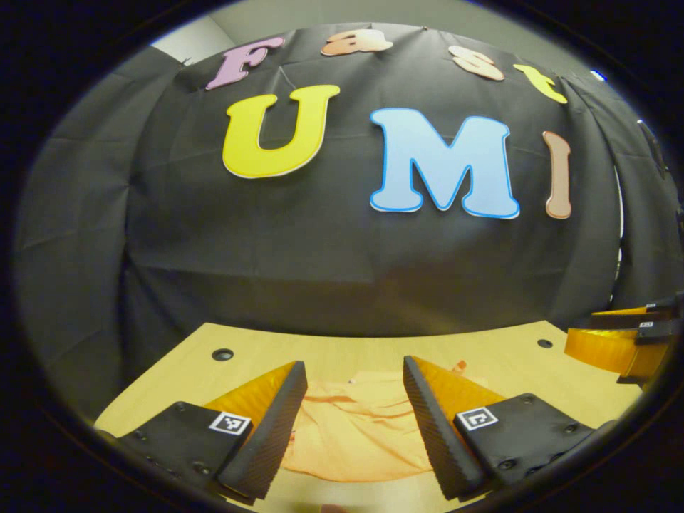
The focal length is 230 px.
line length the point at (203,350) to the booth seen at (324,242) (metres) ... 0.47
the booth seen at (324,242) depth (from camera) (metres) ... 0.56
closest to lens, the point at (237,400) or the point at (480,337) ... point at (237,400)
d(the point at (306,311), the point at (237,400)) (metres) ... 0.52
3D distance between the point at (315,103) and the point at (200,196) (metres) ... 0.46
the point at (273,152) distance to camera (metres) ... 0.55
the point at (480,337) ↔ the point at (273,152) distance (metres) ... 0.84
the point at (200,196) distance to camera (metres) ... 0.58
